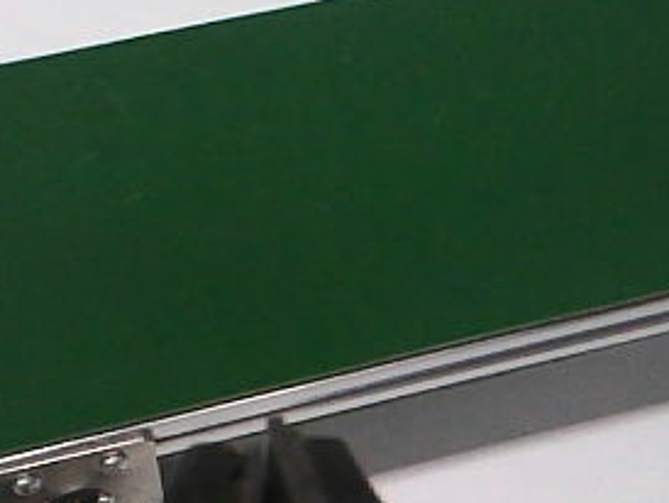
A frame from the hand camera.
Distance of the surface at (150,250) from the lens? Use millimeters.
363
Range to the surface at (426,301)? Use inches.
13.9
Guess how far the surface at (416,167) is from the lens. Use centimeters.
38.3
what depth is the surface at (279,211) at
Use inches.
14.6
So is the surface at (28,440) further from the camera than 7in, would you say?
Yes.
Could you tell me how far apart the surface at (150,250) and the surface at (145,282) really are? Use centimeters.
1.2
